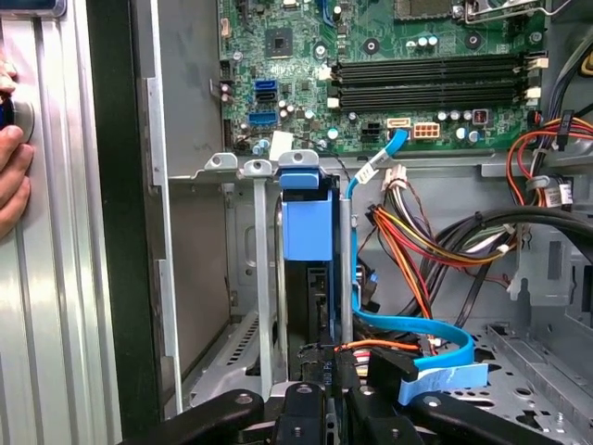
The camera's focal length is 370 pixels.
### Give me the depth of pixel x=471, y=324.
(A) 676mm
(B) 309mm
(B) 309mm

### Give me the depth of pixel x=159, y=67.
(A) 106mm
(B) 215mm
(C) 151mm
(C) 151mm

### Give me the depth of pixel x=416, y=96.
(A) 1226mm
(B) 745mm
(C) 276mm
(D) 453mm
(C) 276mm

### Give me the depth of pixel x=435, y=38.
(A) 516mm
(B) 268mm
(B) 268mm

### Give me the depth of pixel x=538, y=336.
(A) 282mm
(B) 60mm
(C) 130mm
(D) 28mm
(A) 282mm

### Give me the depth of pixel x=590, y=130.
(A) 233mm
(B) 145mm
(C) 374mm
(A) 233mm

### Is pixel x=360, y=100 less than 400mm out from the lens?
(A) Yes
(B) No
(A) Yes

